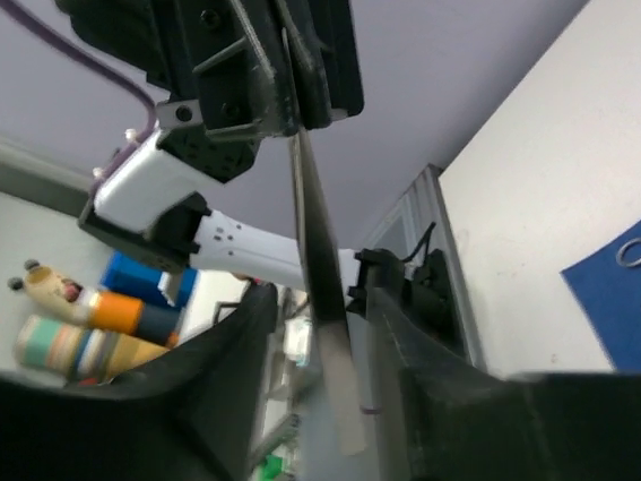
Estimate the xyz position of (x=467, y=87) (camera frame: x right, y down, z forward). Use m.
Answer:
(0.232, -0.241, 0.690)

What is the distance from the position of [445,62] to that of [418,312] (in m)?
0.381

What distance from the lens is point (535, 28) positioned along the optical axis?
62.3 cm

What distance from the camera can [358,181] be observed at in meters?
0.829

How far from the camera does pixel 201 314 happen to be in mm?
2587

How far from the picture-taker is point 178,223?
49.8 cm

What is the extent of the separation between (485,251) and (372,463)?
0.343 m

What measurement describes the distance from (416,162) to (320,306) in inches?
27.66

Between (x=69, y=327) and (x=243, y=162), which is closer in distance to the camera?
(x=243, y=162)

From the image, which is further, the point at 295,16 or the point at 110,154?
the point at 110,154

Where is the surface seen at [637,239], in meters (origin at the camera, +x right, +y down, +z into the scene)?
(0.280, -0.001, 0.379)

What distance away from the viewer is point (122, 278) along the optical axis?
8.671 feet

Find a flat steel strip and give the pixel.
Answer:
(311, 255)

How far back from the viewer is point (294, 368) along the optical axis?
0.906 meters

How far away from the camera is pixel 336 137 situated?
0.765 m

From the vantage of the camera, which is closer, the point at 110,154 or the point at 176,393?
the point at 176,393

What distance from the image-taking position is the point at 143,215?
0.439 metres

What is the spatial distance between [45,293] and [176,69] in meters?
2.652
